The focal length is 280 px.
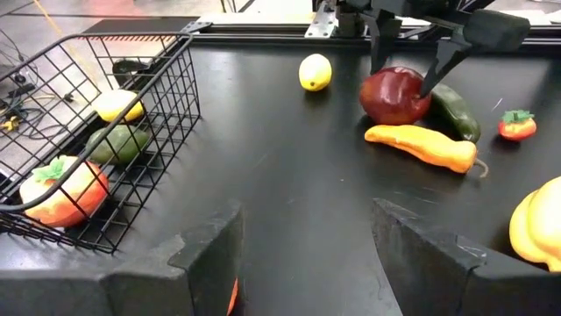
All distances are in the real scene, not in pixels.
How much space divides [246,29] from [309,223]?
1.671ft

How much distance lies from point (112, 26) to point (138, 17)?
0.296m

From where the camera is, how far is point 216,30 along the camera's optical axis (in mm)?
663

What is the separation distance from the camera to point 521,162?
1.048 feet

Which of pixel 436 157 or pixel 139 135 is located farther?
pixel 139 135

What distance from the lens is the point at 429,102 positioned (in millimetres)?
347

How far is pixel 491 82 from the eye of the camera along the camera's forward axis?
422mm

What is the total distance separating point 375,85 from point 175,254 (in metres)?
0.339

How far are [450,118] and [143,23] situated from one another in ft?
11.531

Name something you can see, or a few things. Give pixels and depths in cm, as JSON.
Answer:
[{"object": "cucumber", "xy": [456, 111], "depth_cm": 34.9}, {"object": "tiny tomato", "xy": [517, 125], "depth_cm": 32.5}]

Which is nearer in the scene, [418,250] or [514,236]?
[418,250]

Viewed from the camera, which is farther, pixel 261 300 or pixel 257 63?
pixel 257 63

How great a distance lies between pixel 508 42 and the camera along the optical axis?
252mm

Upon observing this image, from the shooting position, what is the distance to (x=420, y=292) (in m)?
0.074

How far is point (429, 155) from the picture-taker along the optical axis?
32.1 cm

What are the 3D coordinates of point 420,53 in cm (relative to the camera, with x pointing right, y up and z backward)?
(24.1, 18.7, -49.5)

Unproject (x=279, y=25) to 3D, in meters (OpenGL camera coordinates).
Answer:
(-0.008, 0.294, -0.618)

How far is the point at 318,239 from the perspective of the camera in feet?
0.941
